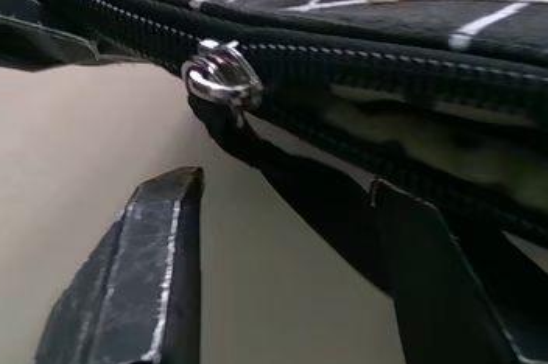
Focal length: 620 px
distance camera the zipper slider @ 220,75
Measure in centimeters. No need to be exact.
9 cm.

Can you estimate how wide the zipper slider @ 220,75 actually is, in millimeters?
11 mm.

